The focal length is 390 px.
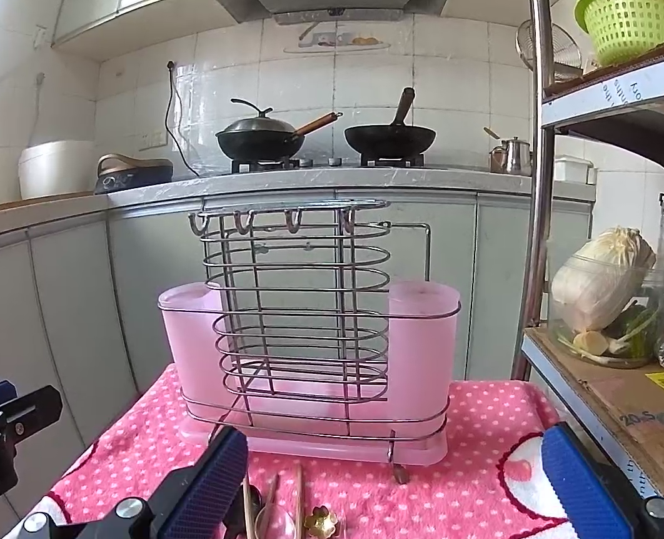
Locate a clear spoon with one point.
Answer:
(278,533)

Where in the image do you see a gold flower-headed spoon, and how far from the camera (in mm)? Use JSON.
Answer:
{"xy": [322, 533], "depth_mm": 249}

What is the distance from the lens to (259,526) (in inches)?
10.10

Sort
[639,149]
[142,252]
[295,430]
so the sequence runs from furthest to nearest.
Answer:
[142,252] > [639,149] > [295,430]

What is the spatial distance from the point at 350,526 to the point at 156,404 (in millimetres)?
301

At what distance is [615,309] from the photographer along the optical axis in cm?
42.1

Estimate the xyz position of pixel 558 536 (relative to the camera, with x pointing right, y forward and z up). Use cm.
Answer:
(16.5, 20.1, -20.0)

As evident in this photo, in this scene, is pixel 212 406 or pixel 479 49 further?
pixel 479 49

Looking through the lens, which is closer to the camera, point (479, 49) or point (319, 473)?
point (319, 473)

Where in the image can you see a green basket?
(638, 20)

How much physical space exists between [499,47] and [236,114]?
3.902 ft

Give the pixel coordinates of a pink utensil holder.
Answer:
[306,370]

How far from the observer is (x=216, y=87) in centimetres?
156.8

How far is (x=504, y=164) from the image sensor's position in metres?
1.23

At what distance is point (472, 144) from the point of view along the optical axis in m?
1.50

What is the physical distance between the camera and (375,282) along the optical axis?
3.588 ft

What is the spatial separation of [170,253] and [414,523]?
1.09m

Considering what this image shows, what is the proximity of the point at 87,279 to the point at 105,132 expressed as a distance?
104.7 cm

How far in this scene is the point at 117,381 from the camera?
1164 millimetres

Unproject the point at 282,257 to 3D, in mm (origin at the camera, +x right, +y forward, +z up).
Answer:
(-144, 1109, 35)

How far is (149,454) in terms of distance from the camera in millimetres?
349
